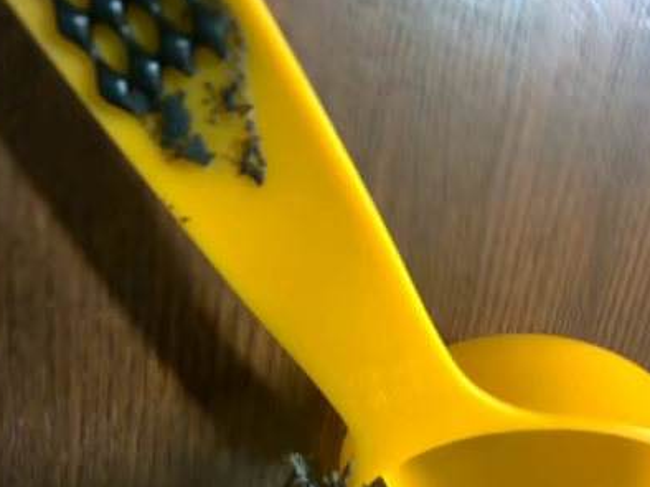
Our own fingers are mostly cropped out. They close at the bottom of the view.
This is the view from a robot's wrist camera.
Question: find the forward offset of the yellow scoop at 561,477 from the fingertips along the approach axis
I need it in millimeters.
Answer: Roughly 12 mm ahead of the tips.

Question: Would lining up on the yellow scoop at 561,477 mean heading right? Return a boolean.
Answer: True

